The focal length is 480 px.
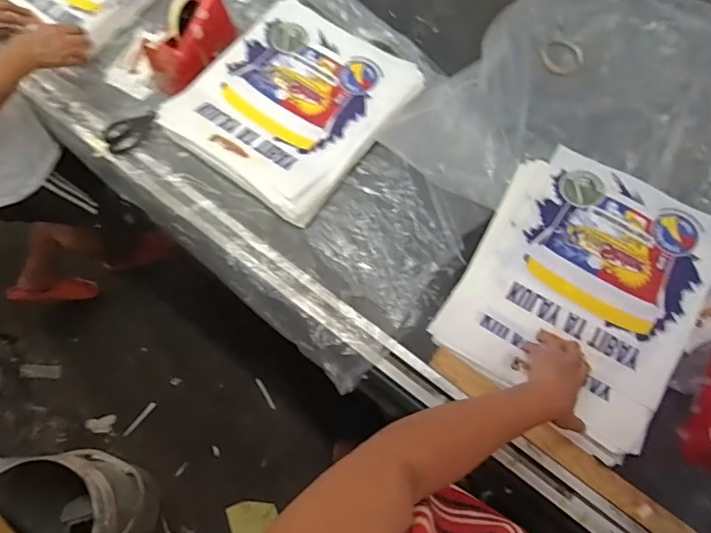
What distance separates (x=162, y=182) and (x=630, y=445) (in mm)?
875

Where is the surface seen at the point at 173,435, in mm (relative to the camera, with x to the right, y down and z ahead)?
(-565, 529, 1534)

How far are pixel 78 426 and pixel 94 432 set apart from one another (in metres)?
0.064

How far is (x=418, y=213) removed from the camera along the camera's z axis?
85.0 centimetres

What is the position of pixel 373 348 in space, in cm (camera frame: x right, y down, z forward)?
(2.9, 13.0, 75.9)

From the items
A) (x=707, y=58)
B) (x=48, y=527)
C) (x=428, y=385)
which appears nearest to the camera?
(x=428, y=385)

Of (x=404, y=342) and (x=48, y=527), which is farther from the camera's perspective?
(x=48, y=527)

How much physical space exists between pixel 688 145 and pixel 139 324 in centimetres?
164.8

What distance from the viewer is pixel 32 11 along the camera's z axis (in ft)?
3.456

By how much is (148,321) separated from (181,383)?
0.266 m

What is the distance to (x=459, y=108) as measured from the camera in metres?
0.898

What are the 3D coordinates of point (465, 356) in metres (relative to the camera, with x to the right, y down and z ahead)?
(0.174, 0.143, 0.753)

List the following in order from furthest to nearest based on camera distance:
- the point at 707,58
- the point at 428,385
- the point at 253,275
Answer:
the point at 707,58 → the point at 253,275 → the point at 428,385

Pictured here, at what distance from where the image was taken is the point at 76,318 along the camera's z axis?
1718mm

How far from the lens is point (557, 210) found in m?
0.814

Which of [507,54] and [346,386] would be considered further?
[507,54]

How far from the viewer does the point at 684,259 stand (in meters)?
0.752

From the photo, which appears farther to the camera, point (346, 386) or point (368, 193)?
point (368, 193)

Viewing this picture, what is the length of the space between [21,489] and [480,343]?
129.7cm

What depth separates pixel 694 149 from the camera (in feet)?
2.758

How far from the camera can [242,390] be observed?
1.564m

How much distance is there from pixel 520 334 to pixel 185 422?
47.02 inches

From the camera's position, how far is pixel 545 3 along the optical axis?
1.017 meters
